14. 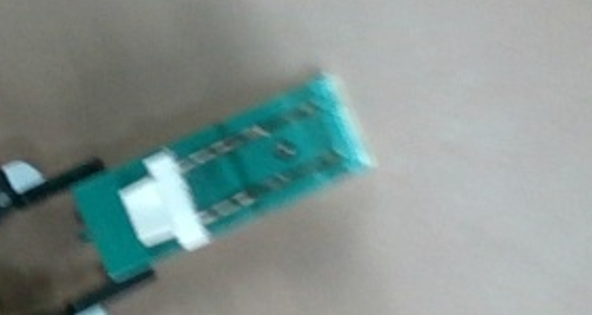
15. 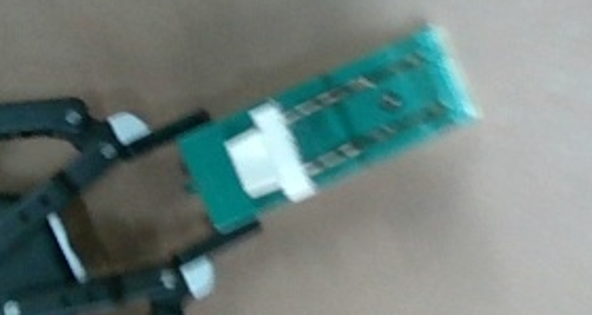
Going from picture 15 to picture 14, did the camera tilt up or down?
up
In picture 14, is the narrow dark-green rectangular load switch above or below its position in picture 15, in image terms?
below
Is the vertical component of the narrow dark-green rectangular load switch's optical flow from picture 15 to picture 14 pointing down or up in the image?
down
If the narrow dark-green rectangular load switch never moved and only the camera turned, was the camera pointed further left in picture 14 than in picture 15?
no
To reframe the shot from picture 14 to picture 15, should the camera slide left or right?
left
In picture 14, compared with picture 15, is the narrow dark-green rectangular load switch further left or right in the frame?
left
